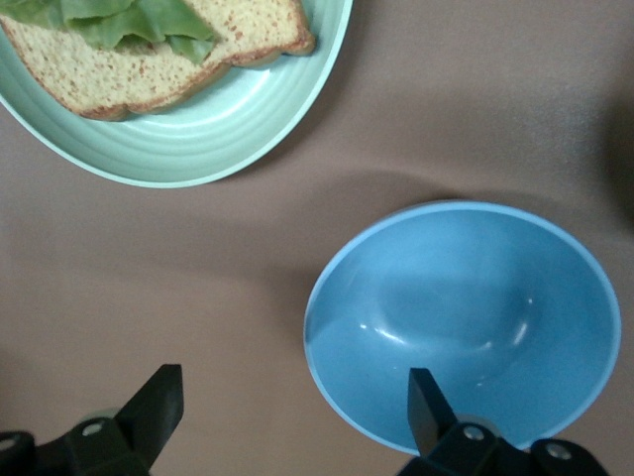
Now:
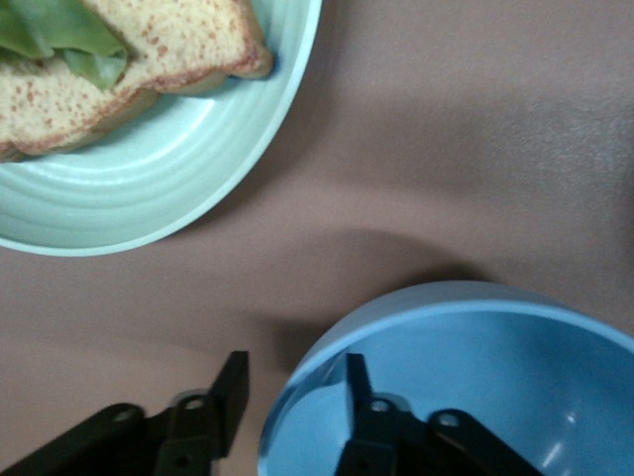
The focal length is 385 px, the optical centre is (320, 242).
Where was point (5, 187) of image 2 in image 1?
[112, 140]
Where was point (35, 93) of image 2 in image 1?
[145, 68]
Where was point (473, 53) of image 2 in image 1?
[463, 35]
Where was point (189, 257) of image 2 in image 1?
[245, 196]
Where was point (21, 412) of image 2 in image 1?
[108, 323]
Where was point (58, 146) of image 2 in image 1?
[159, 106]
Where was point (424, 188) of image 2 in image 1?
[426, 140]
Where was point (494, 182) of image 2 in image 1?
[480, 135]
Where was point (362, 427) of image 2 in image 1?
on the gripper
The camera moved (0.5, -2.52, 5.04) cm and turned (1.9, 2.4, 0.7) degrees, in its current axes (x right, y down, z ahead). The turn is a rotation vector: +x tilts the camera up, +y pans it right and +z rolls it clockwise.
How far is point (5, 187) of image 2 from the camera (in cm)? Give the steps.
Same point in image 1: (112, 140)
Lens distortion: small
Without the rotation = (112, 140) rotated by (-1.9, -2.4, -0.7) degrees = (91, 154)
Shift in x = 91 - 5 = 86 px
Pixels from centre = 91 - 320 = -229 px
Depth = (focal length * move right - pixels from centre * move ahead) / shift = (385 * 0.5 - (-229) * 5.04) / 86 = (192.5 - (-1154.16)) / 86 = 1346.66 / 86 = 15.7 cm
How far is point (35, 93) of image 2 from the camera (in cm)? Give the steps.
Same point in image 1: (145, 68)
Lens distortion: small
Without the rotation = (145, 68) rotated by (-1.9, -2.4, -0.7) degrees = (126, 82)
Shift in x = 126 - 35 = 91 px
Pixels from centre = 126 - 320 = -194 px
Depth = (focal length * move right - pixels from centre * move ahead) / shift = (385 * 0.5 - (-194) * 5.04) / 91 = (192.5 - (-977.76)) / 91 = 1170.26 / 91 = 12.9 cm
